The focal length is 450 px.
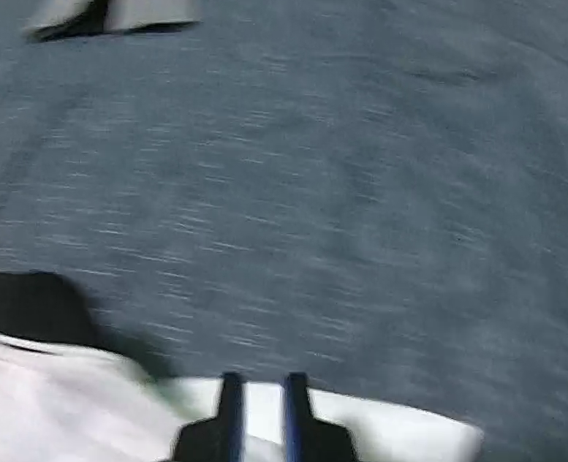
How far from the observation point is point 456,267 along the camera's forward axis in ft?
0.640

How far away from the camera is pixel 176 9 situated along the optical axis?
0.375 metres

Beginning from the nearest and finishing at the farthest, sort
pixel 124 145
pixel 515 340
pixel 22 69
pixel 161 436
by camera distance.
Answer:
pixel 161 436, pixel 515 340, pixel 124 145, pixel 22 69

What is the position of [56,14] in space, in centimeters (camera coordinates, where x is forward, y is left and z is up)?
(37.2, 22.0, 22.0)

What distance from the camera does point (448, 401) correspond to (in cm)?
15.8

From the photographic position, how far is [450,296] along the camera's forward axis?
7.35 inches

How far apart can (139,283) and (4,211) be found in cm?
12.0

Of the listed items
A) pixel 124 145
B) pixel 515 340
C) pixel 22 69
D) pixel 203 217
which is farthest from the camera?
pixel 22 69

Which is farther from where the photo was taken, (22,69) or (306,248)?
(22,69)

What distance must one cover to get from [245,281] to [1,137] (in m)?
0.240

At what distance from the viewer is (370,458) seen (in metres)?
0.144

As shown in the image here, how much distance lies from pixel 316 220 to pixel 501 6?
0.318 m

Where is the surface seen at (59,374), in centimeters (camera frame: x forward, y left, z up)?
(15.1, 8.6, -5.3)

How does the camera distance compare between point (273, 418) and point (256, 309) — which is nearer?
point (273, 418)

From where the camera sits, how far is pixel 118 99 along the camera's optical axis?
0.988 feet

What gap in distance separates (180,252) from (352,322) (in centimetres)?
8.8

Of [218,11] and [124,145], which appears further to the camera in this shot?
[218,11]

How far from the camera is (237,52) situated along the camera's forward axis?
0.325 metres

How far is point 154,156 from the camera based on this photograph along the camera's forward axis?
0.257 meters

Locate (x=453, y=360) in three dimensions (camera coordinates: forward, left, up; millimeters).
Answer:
(169, -69, -51)

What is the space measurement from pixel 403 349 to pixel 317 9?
1.005 feet

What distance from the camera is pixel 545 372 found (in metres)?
0.160

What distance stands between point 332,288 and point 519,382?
0.295 feet
